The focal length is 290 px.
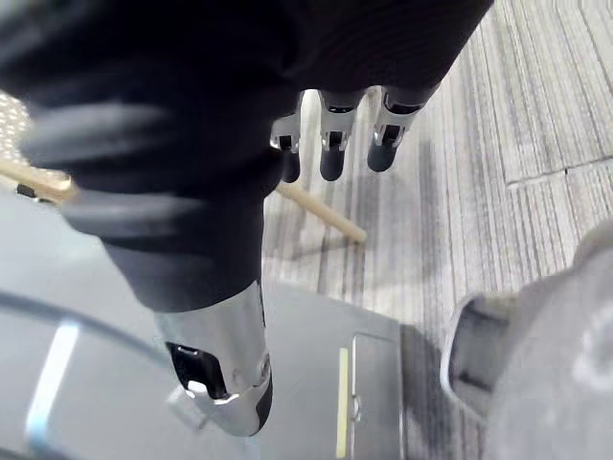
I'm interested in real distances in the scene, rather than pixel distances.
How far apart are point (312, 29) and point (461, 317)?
9.0 cm

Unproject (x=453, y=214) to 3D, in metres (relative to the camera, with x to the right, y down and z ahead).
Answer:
(0.231, -0.040, 0.431)

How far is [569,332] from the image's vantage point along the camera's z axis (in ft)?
0.27

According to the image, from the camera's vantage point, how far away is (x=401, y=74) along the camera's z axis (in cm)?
7.0

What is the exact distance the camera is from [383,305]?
0.47 meters

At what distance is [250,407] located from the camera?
0.262 feet

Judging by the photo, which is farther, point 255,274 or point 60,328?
point 60,328

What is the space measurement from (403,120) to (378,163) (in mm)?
39

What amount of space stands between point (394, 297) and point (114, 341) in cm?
39.1

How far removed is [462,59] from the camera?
1.690 ft

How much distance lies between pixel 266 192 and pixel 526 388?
96 mm

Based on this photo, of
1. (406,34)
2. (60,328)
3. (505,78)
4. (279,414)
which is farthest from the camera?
(505,78)

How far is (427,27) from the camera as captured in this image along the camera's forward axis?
0.06 meters

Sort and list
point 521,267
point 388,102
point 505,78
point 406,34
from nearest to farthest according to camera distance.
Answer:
1. point 406,34
2. point 388,102
3. point 521,267
4. point 505,78

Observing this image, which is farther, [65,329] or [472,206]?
[472,206]

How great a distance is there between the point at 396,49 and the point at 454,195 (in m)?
0.44

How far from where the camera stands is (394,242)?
1.616ft

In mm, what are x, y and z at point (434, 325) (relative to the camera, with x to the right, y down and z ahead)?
(188, 117, 399)

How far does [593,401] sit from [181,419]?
0.648 feet

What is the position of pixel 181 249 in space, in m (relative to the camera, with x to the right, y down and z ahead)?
(-0.021, 0.002, 0.052)

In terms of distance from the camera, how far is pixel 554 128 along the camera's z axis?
1.197 feet

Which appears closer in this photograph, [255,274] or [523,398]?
[255,274]

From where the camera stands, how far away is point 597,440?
2.73 inches
